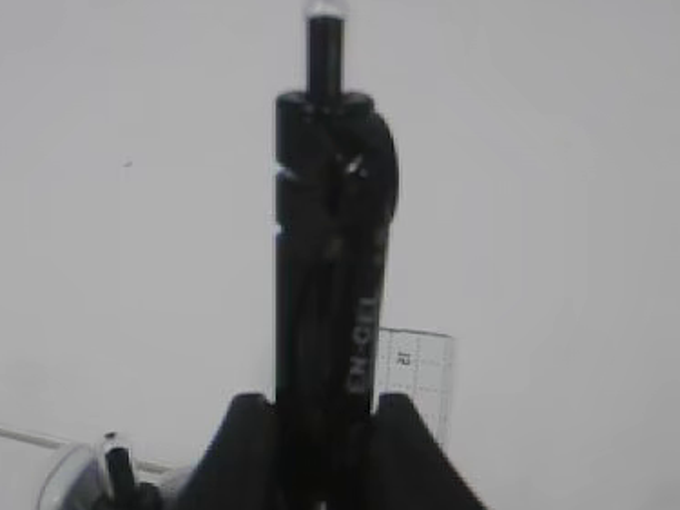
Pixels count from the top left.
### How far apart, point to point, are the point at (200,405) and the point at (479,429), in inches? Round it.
roughly 4 inches

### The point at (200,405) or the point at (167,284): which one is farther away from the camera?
the point at (167,284)

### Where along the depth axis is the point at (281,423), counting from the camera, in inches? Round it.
roughly 4 inches

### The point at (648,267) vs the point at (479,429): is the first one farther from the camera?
yes

